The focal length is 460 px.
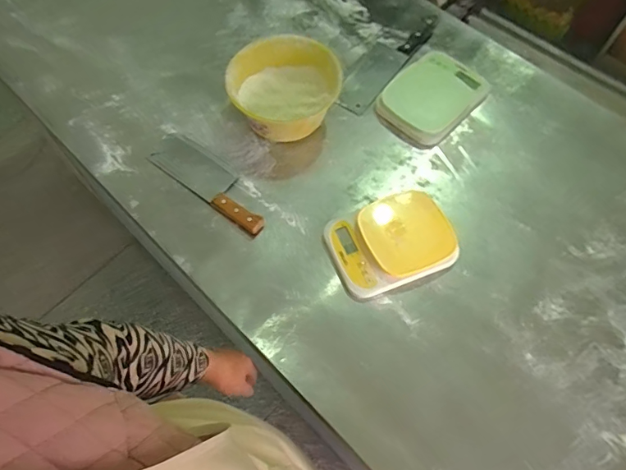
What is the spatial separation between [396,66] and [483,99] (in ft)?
0.588

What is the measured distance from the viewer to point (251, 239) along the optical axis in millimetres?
796

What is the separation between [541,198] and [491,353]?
30.1 cm

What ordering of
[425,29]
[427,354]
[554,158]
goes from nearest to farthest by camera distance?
[427,354] < [554,158] < [425,29]

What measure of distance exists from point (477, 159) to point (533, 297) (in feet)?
0.888

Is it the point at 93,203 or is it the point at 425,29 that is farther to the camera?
the point at 93,203

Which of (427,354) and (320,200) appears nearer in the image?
(427,354)

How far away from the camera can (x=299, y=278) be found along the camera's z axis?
758 mm

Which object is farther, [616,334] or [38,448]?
[616,334]

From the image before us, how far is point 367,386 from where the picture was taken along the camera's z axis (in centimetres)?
69.2

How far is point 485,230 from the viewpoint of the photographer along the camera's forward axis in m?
0.809

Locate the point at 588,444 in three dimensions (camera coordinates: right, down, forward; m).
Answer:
(0.385, 0.295, 0.654)

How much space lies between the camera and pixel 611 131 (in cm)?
90.1

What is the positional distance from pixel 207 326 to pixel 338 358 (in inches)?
34.30

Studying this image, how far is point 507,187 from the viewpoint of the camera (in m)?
0.847

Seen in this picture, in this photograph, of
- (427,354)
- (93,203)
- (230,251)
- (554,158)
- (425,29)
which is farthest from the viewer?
(93,203)

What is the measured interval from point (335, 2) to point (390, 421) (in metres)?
0.867

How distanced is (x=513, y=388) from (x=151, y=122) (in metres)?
0.786

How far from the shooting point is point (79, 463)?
194 mm

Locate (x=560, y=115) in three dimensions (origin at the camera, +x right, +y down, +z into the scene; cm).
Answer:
(46.6, -22.3, 91.9)

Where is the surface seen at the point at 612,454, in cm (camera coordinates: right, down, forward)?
(41.3, 30.5, 64.6)

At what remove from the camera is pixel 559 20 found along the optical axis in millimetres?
1926

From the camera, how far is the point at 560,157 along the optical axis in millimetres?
875
